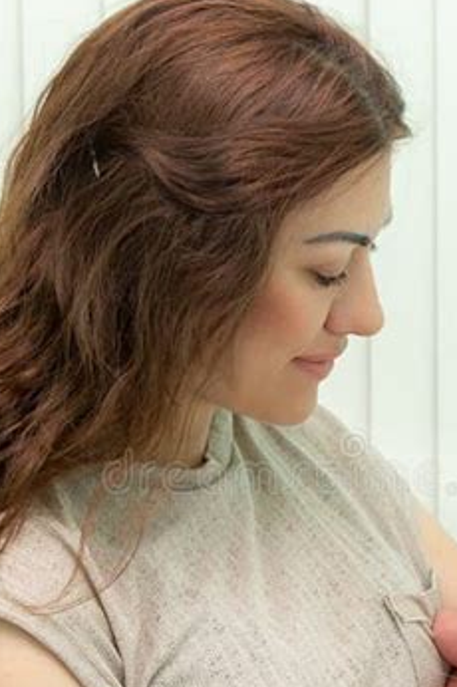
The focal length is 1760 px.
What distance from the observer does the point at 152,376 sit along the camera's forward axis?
1.40 m

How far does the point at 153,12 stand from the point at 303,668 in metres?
0.54

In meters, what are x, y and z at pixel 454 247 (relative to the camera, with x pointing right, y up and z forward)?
(0.28, 0.12, 2.19)

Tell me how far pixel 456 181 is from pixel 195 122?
0.88 m

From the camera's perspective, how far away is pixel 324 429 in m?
1.74

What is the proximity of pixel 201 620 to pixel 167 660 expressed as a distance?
0.05 meters

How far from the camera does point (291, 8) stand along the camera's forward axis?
4.76 ft

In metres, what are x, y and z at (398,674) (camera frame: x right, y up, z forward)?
(0.15, -0.29, 1.53)

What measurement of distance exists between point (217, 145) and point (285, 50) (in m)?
0.11

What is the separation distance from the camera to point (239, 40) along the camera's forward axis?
1.40 metres

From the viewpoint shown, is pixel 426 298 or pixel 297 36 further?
pixel 426 298

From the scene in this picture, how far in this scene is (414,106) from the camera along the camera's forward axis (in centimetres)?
218

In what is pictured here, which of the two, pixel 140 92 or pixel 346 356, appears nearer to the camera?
pixel 140 92

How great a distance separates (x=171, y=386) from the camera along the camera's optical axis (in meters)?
1.42

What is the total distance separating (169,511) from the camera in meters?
1.46

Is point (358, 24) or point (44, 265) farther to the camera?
point (358, 24)

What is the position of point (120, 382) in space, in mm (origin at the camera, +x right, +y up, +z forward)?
(-85, -30, 1384)

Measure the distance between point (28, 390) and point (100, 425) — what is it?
0.22 ft

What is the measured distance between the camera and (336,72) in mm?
1430

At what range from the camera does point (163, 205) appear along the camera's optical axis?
137cm

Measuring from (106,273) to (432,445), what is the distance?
0.89 m
